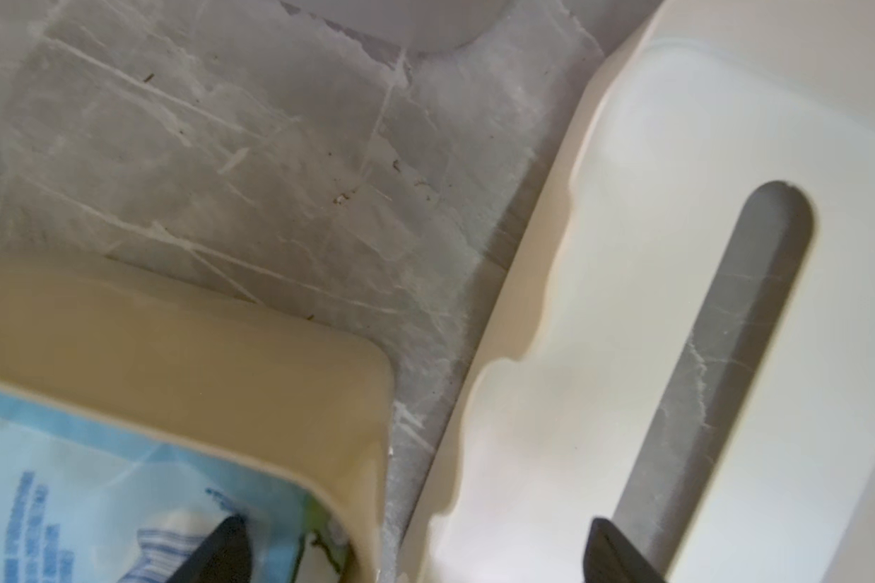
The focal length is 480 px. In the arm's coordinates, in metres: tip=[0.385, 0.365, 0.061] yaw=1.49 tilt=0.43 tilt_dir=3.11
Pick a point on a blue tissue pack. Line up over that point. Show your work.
Blue tissue pack: pixel (9, 505)
Where the gripper would land: (413, 438)
Error right in the picture: about -0.078 m
Error up in the picture: about 0.007 m (measured in the arm's xy plane; from this camera angle, the point appears below the landing spot)
Picture right, in the arm's axes = (cos(yaw), sin(yaw)) = (cos(1.49), sin(1.49)) = (0.081, 0.997)
Picture up, in the arm's axes = (-sin(yaw), cos(yaw)) = (-0.997, 0.081)
Move = error right * picture right + error up * picture up = -0.078 * (0.081, 0.997) + 0.007 * (-0.997, 0.081) = (-0.013, -0.077) m
Target = tip + move = (0.385, 0.365) + (-0.013, -0.077) = (0.372, 0.288) m
Distance to move = sqrt((-0.013)^2 + (-0.077)^2) = 0.078 m
Lined up already (within 0.02 m)? 0.078 >= 0.02, so no
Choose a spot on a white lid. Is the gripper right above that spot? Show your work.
White lid: pixel (633, 285)
Where the gripper would land: (413, 438)
Error right in the picture: about 0.067 m
Error up in the picture: about 0.046 m
Picture right, in the arm's axes = (cos(yaw), sin(yaw)) = (cos(1.49), sin(1.49)) = (0.081, 0.997)
Picture up, in the arm's axes = (-sin(yaw), cos(yaw)) = (-0.997, 0.081)
Move = error right * picture right + error up * picture up = 0.067 * (0.081, 0.997) + 0.046 * (-0.997, 0.081) = (-0.040, 0.071) m
Target = tip + move = (0.385, 0.365) + (-0.040, 0.071) = (0.345, 0.436) m
Distance to move = sqrt((-0.040)^2 + 0.071^2) = 0.081 m
Lined up (within 0.02 m)? 0.081 >= 0.02, so no
